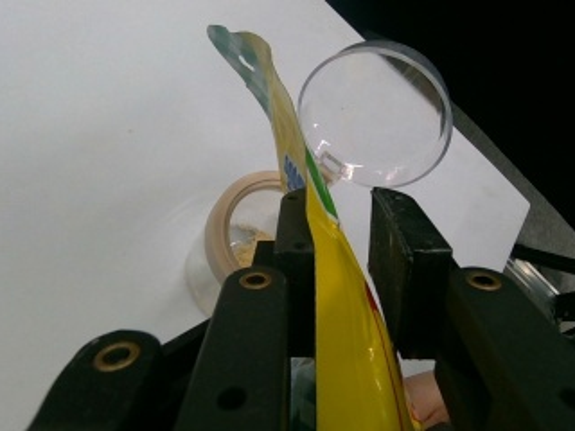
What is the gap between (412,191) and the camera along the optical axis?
388mm

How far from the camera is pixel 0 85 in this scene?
0.281 metres

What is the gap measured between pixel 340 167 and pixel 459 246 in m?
0.222

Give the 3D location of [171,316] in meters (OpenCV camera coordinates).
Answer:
(-0.078, 0.069, 0.268)

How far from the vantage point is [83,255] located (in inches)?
10.29

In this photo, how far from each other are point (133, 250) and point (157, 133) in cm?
9.6

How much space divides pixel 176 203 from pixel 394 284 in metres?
0.238

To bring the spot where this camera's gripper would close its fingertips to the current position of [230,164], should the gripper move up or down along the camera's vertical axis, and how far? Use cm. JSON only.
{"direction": "up", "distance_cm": 4.4}

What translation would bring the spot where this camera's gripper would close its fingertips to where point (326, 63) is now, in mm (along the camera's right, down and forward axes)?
(3, -75, 74)

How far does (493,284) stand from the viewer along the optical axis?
7.2cm

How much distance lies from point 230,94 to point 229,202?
0.565 ft

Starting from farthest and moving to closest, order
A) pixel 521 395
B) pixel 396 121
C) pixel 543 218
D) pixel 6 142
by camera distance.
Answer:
1. pixel 543 218
2. pixel 6 142
3. pixel 396 121
4. pixel 521 395

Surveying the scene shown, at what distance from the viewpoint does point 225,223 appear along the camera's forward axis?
0.680ft

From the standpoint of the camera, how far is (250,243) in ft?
1.003

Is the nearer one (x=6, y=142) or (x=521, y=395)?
(x=521, y=395)

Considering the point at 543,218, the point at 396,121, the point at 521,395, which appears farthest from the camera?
the point at 543,218

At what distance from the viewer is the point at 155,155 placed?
304mm

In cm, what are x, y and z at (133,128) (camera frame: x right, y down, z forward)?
(-11.8, -6.7, 30.6)

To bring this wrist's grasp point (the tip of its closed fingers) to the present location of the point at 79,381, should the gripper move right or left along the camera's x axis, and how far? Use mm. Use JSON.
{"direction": "left", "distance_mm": 44}

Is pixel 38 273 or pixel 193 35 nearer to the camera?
pixel 38 273

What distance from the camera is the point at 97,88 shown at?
307 mm

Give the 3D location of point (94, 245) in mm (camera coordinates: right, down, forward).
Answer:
(-129, 20, 266)

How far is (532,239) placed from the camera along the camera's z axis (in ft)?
4.868

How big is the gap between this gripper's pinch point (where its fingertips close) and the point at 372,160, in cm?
11.5

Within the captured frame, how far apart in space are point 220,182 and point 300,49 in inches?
7.21

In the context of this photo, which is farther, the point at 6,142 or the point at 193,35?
the point at 193,35

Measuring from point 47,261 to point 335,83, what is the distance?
0.683ft
